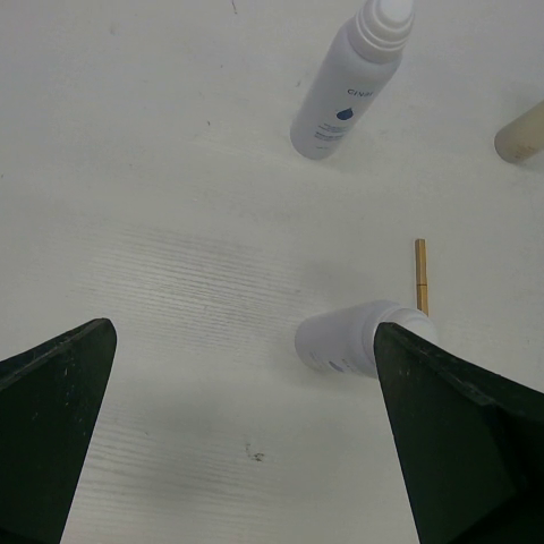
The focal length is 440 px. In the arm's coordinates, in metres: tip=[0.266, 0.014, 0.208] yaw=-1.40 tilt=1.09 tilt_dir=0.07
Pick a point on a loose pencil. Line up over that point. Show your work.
Loose pencil: pixel (423, 275)
Going straight down, the gripper lands at: (206, 350)
Error right in the image ≈ 0.180 m
Error up in the image ≈ 0.064 m
Image right, in the arm's axes = (cos(yaw), sin(yaw)) = (cos(-1.40), sin(-1.40)) = (0.170, -0.985)
Image up, in the arm's axes = (-sin(yaw), cos(yaw)) = (0.985, 0.170)
Move = error right × image right + error up × image up = 0.180 × (0.170, -0.985) + 0.064 × (0.985, 0.170) = (0.094, -0.166) m
Target = tip + move = (0.266, 0.014) + (0.094, -0.166) = (0.360, -0.152) m
Length of the move = √(0.094² + (-0.166)²) = 0.191 m
Lined up already (within 0.02 m)? 0.191 ≥ 0.02, so no
